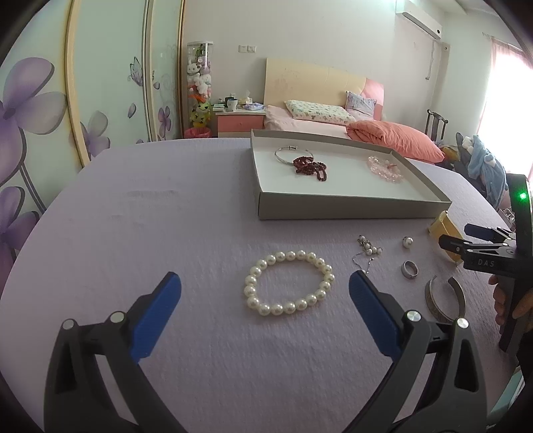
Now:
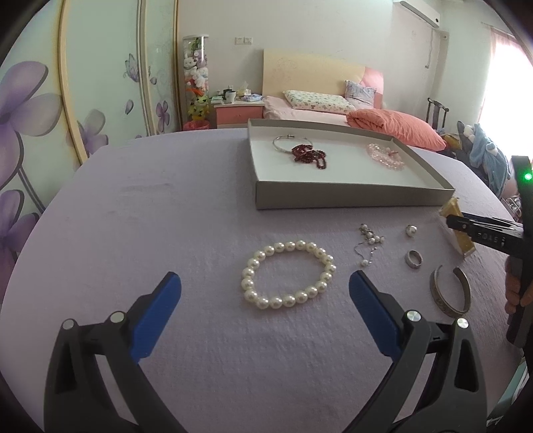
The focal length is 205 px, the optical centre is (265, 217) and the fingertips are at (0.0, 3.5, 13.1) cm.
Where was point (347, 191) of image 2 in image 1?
[347, 204]
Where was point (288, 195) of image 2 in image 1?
[290, 207]
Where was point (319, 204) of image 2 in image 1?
[319, 216]
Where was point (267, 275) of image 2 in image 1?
[268, 283]
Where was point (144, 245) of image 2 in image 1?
[147, 250]
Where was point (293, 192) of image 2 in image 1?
[295, 203]
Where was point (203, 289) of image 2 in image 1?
[207, 296]
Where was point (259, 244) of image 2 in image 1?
[262, 253]
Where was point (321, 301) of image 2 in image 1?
[320, 309]
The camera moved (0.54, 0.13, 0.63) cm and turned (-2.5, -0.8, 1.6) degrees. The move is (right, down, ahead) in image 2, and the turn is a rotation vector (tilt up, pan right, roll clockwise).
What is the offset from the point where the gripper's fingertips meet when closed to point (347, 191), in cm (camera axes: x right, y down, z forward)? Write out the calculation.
Match in image 1: (347, 204)
Lens distortion: small
Corrected for the turn = (347, 204) rotated by (2.5, 0.8, -1.6) degrees = (350, 193)
Shift in x = 350 − 347 = 3 px, too small to triangulate
Estimated depth ≈ 20.5 cm
Right of the camera ≈ 8.7 cm
Down from the camera ≈ -2.8 cm
From the fingertips = (right, down, depth) − fingertips = (8.7, -2.8, 20.5) − (0.0, 3.5, 13.1) = (8.7, -6.3, 7.4) cm
Between the fingers? no
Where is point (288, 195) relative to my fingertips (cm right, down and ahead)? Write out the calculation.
Match in image 1: (290, 207)
Lens distortion: small
Corrected for the turn = (290, 207) rotated by (2.5, 0.8, -1.6) degrees = (293, 197)
Shift in x = 293 − 288 = 5 px, too small to triangulate
Estimated depth ≈ 20.1 cm
Right of the camera = (x − centre x) × depth ÷ focal length = (288 − 265) × 20.1 ÷ 205 = 2.3 cm
Down from the camera = (y − centre y) × depth ÷ focal length = (195 − 217) × 20.1 ÷ 205 = -2.2 cm
From the fingertips = (right, down, depth) − fingertips = (2.3, -2.2, 20.1) − (0.0, 3.5, 13.1) = (2.3, -5.7, 7.0) cm
Between the fingers? no
